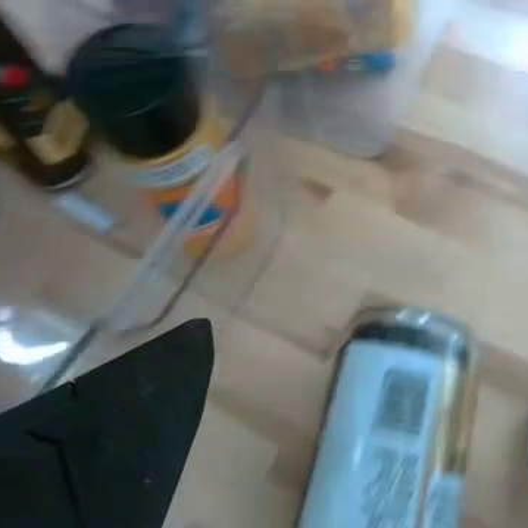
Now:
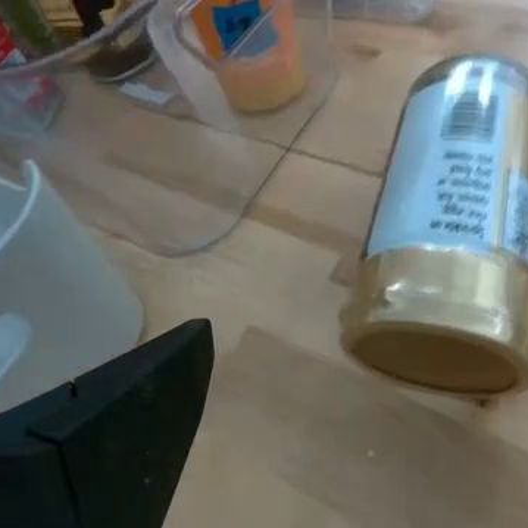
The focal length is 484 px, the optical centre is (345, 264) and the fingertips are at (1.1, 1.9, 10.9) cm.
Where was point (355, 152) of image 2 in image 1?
[301, 320]
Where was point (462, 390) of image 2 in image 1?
out of view
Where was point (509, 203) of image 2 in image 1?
[426, 512]
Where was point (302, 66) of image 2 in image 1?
[253, 210]
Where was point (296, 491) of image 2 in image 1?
out of view
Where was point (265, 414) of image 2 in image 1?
out of view
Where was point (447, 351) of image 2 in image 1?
out of view
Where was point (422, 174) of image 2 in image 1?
[350, 475]
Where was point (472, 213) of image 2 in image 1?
out of view
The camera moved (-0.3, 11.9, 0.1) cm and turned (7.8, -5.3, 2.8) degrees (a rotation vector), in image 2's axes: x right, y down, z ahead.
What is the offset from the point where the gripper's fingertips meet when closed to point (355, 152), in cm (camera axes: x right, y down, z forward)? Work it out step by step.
In image 1: (301, 320)
Lens distortion: small
Without the rotation = (301, 320) rotated by (-7.8, 5.3, -2.8) degrees = (350, 389)
Shift in y = 389 − 152 = 237 px
Pixels from centre = 389 − 264 = 125 px
Depth = (focal length × move down − pixels from centre × move ahead) ÷ shift = (484 × 11.9 − 125 × 0.1) ÷ 237 = (5759.6 − 12.5) ÷ 237 = 5747.1 ÷ 237 = 24.2 cm
Right of the camera = (x − centre x) × depth ÷ focal length = (355 − 345) × 24.2 ÷ 484 = 0.5 cm
Down from the camera = (y − centre y) × depth ÷ focal length = (152 − 264) × 24.2 ÷ 484 = -5.6 cm
Offset = (right, down, depth) − fingertips = (0.5, -5.6, 24.2) − (1.1, 1.9, 10.9) = (-0.6, -7.5, 13.3) cm
If I closed now, would that point be between the fingertips? no
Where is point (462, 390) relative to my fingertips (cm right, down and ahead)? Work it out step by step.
In image 1: out of view, so can't triangulate
Depth ≈ 16.2 cm
Right of the camera = (x − centre x) × depth ÷ focal length = (462 − 345) × 16.2 ÷ 484 = 3.9 cm
Down from the camera = (y − centre y) × depth ÷ focal length = (390 − 264) × 16.2 ÷ 484 = 4.2 cm
Offset = (right, down, depth) − fingertips = (3.9, 4.2, 16.2) − (1.1, 1.9, 10.9) = (2.8, 2.3, 5.3) cm
If I closed now, would that point be between the fingertips? no
